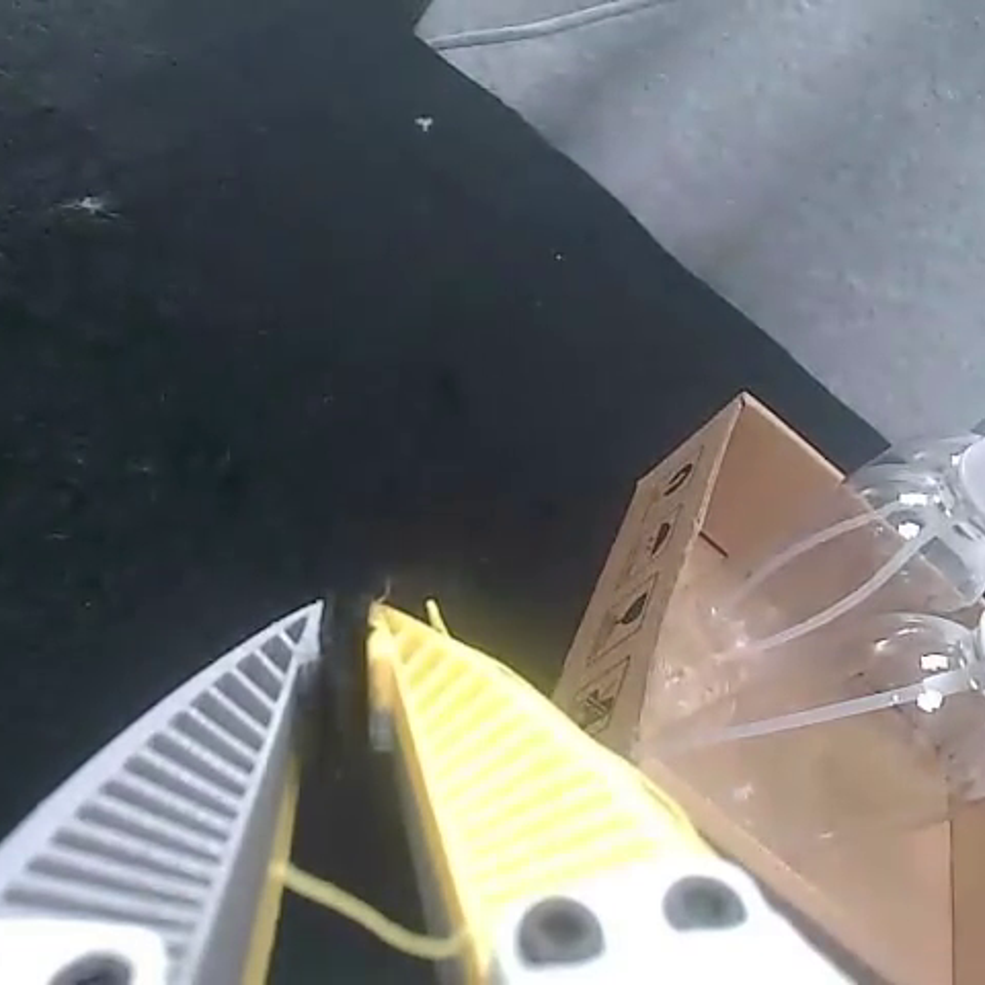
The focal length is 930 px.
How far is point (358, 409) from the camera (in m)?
0.274
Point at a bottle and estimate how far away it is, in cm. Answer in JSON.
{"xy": [908, 717], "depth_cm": 19.9}
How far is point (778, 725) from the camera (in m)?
0.247
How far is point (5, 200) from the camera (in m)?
0.247
